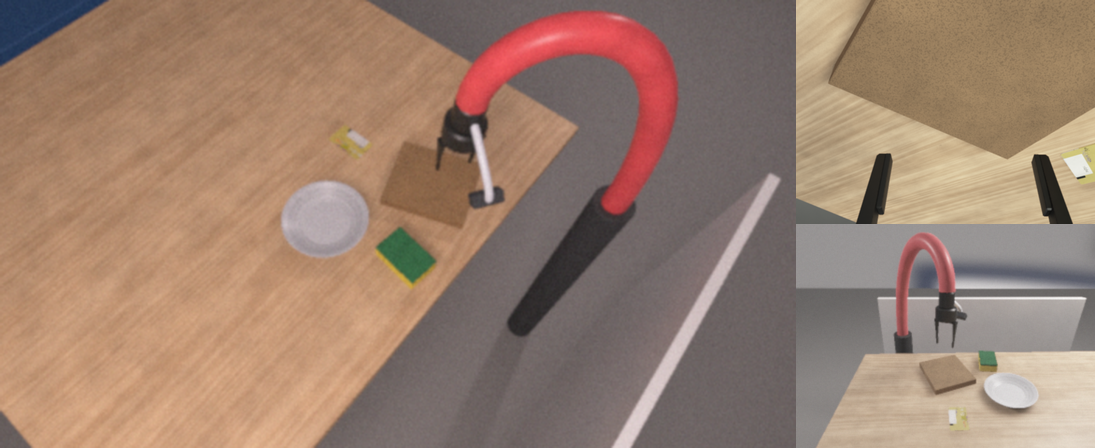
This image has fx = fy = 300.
how far between pixel column 885, row 90 and the box located at column 976, row 66 69 mm
Is it pixel column 1055, row 51 or pixel column 810, row 139 that's closer to the camera? Pixel column 1055, row 51
Between pixel column 915, row 110 and pixel column 852, row 60, which is nearer the lens? Pixel column 852, row 60
For this image, determine the depth of the box located at column 976, row 66. 201 mm
Pixel column 885, row 90 — depth? 219 mm
Tell me how far into the scene pixel column 857, row 10 sits, measured from the camera. 194 mm
What's the camera depth reading for pixel column 1038, row 7? 167 mm
